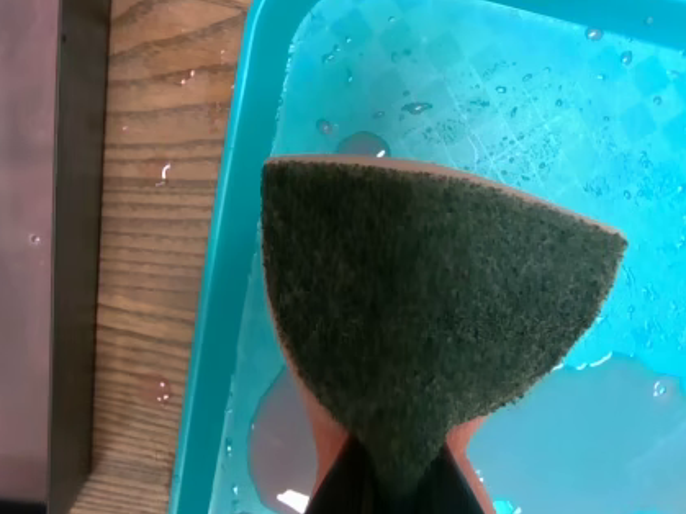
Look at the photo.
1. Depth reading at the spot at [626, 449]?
219 millimetres
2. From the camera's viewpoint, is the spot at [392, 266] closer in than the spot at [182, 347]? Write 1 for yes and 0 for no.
1
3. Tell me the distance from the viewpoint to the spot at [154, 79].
214 millimetres
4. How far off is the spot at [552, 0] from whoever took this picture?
192 millimetres
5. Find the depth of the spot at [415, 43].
203 millimetres
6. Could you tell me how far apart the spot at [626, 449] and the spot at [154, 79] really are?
249 millimetres
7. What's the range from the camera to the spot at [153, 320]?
228 millimetres
